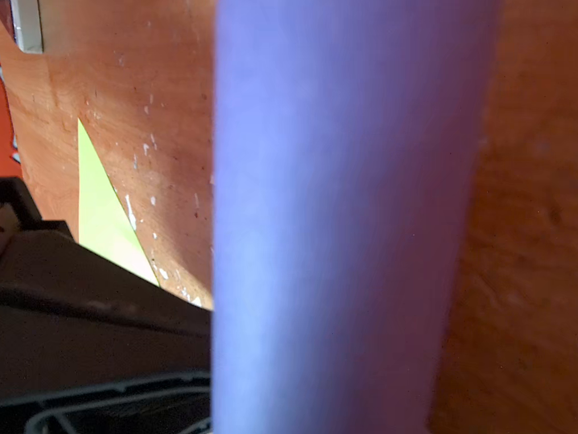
<question>Please determine how far apart pixel (204, 287) and pixel (182, 433) are. Measure in millimeters. Answer in a sentence.</question>
<answer>The 3D distance between pixel (204, 287) and pixel (182, 433) comes to 62 mm.</answer>
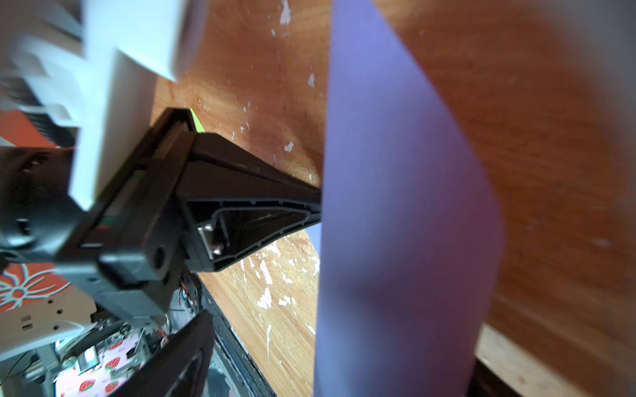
<question>Please determine how far apart pixel (418, 373) and pixel (424, 317) are. Measure in millimeters. Answer in a sentence.</question>
<answer>The 3D distance between pixel (418, 373) and pixel (424, 317) comes to 18 mm.</answer>
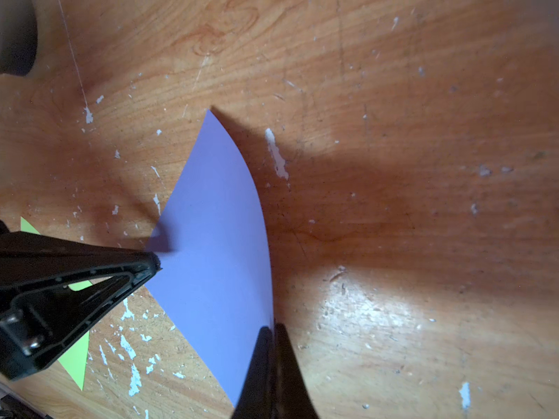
<question>Please determine how far apart pixel (246, 298) and pixel (409, 238) are. Measure in millimeters. Answer in a sentence.</question>
<answer>The 3D distance between pixel (246, 298) and pixel (409, 238) comes to 100 mm.</answer>
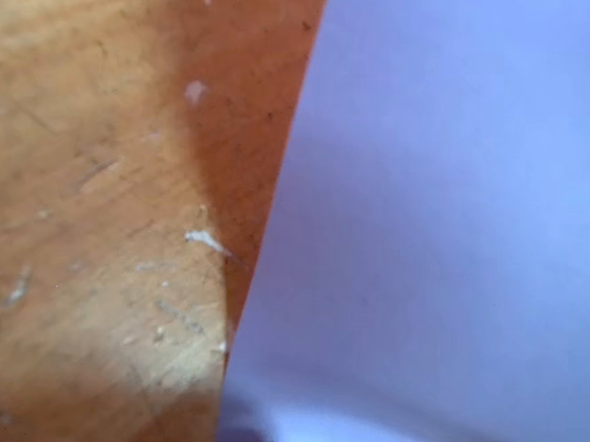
<question>Please determine how far apart pixel (232, 25) and pixel (326, 367) are. Measure in millimeters. Answer in a sentence.</question>
<answer>The 3D distance between pixel (232, 25) and pixel (326, 367) comes to 69 mm.</answer>
